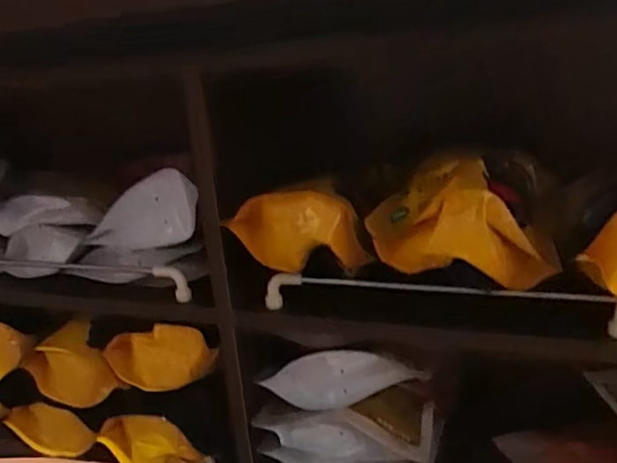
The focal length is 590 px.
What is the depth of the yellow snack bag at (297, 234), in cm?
45.6
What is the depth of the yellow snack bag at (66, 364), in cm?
62.0
